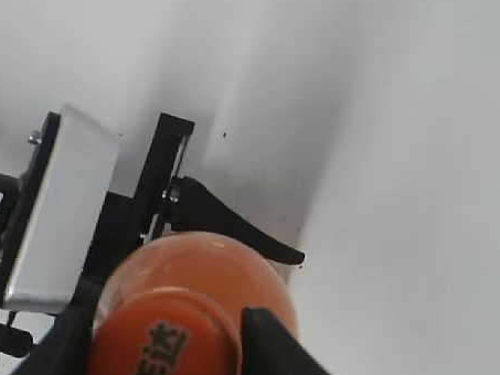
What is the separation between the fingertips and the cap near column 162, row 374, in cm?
1.6

